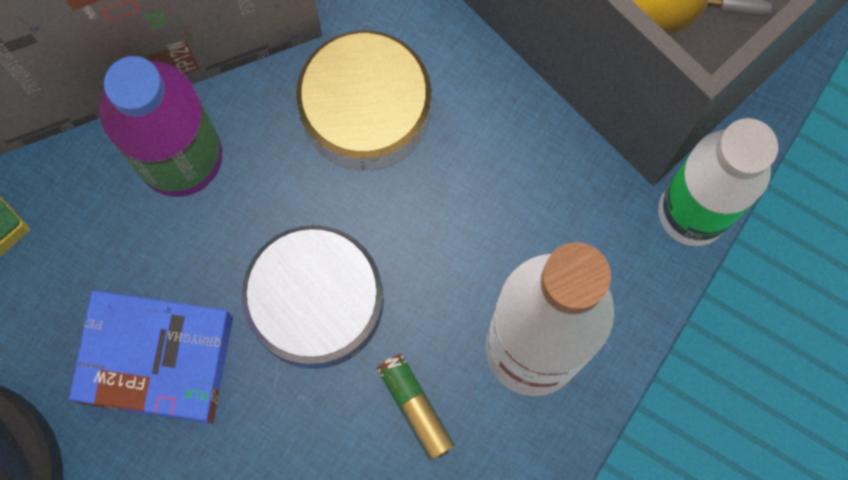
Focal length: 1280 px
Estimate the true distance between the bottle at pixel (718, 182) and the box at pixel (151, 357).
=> 34.7 centimetres
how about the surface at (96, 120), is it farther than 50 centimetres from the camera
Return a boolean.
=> true
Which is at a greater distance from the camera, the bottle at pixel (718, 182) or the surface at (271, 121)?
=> the surface at (271, 121)
